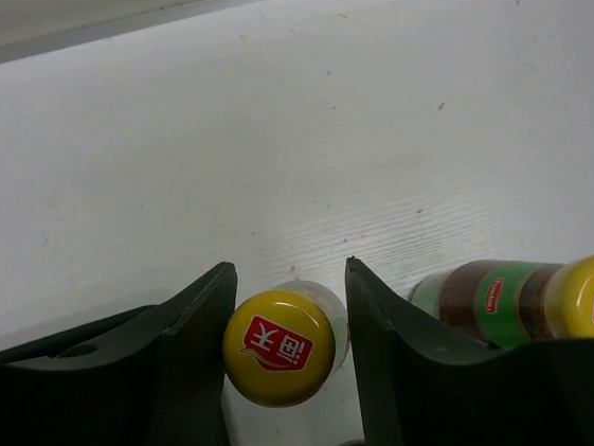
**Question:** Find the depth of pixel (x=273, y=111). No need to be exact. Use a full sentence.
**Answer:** From where the picture was taken, pixel (x=273, y=111) is about 34cm away.

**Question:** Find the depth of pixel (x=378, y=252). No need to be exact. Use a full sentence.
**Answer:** From where the picture was taken, pixel (x=378, y=252) is about 31cm away.

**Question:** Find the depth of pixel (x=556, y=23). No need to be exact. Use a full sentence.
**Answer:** From where the picture was taken, pixel (x=556, y=23) is about 35cm away.

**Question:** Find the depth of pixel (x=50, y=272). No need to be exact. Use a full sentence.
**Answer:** From where the picture was taken, pixel (x=50, y=272) is about 33cm away.

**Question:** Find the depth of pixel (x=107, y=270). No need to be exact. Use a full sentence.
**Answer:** From where the picture was taken, pixel (x=107, y=270) is about 32cm away.

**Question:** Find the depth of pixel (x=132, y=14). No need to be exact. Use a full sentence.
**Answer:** From where the picture was taken, pixel (x=132, y=14) is about 37cm away.

